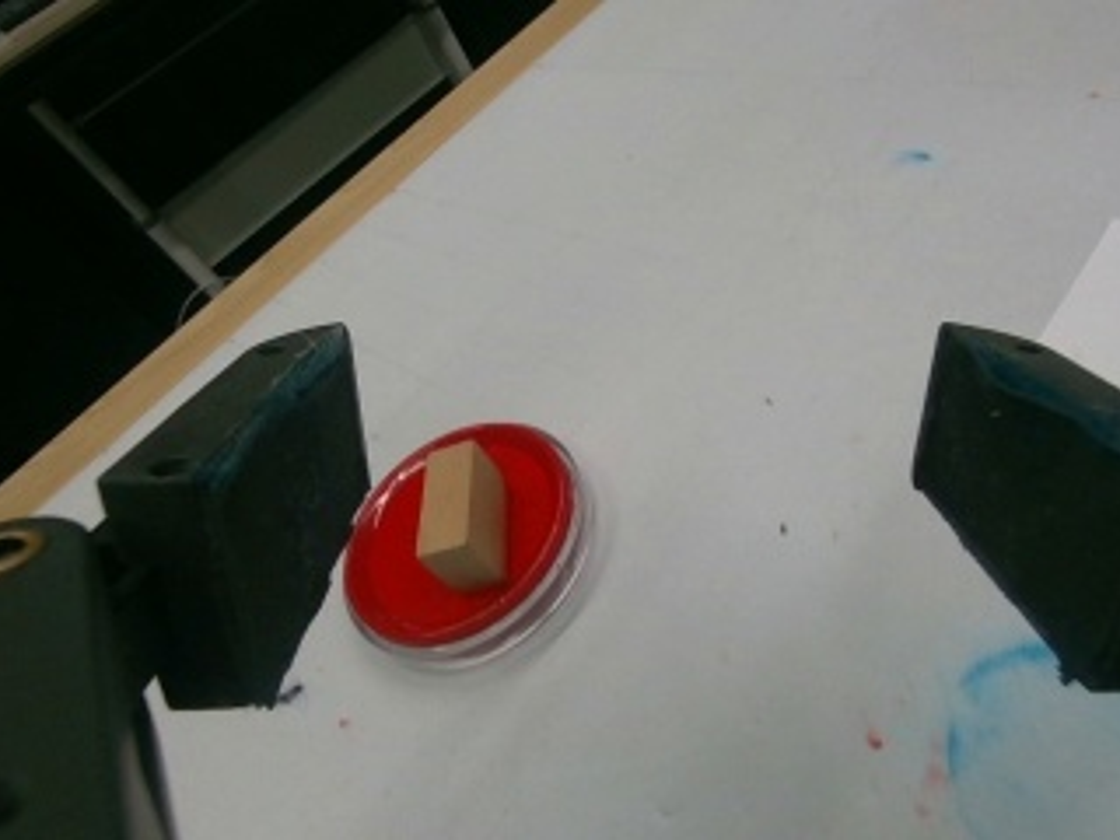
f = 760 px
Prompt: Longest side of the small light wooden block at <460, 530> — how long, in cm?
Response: About 4.0 cm

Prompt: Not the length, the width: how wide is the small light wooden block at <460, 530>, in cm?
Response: About 2.3 cm

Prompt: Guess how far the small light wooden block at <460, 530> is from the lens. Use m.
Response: About 0.196 m

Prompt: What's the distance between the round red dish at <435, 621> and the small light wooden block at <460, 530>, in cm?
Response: About 3.1 cm

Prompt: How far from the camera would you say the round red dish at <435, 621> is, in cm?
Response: About 20.9 cm

